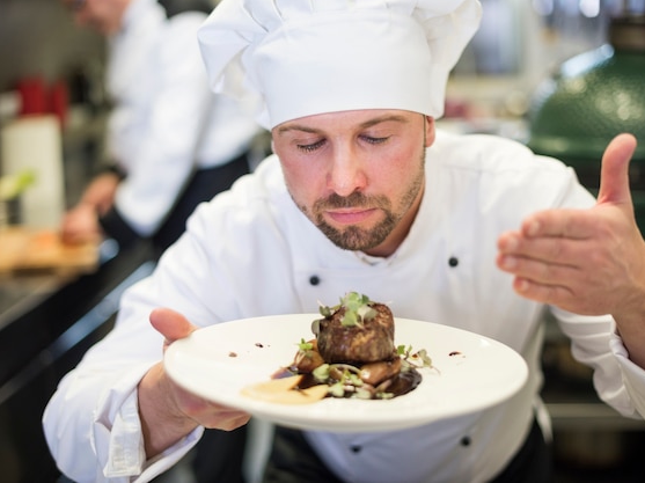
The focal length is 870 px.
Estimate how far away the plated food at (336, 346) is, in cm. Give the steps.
Endpoints: (244, 388), (415, 388)
Actual size ≈ 22.3 cm
Size in pixels = 415 − 244 = 171 px
Depth = focal length × actual size ÷ size in pixels = 870 × 22.3 ÷ 171 = 113.5 cm
